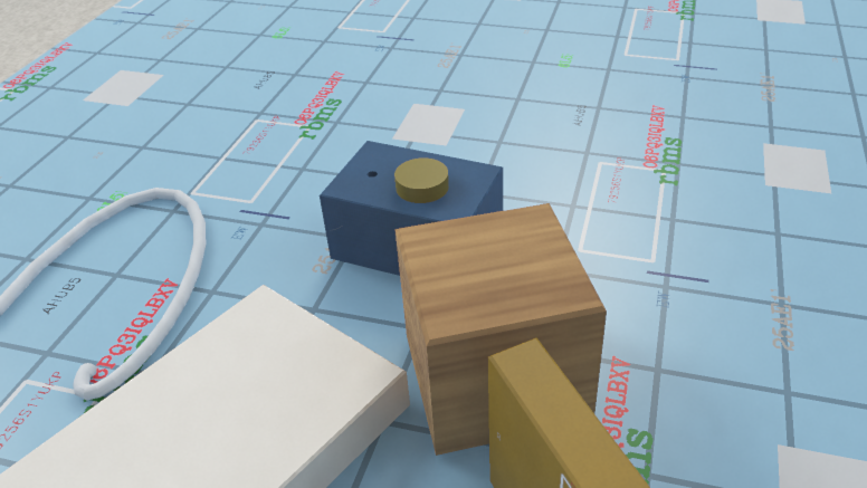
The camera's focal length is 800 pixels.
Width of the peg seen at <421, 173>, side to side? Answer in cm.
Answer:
2.1 cm.
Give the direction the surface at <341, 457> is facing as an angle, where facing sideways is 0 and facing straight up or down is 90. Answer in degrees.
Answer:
0 degrees.
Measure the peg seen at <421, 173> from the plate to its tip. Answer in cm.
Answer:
0.7 cm.
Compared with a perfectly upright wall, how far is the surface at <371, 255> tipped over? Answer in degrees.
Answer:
0 degrees.
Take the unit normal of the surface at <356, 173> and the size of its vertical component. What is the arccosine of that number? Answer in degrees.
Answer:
0 degrees.
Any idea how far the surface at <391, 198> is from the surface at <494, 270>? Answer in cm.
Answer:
7.8 cm.
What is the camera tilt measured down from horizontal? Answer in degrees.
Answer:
40 degrees.
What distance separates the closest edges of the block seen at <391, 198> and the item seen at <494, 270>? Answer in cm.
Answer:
1.8 cm.
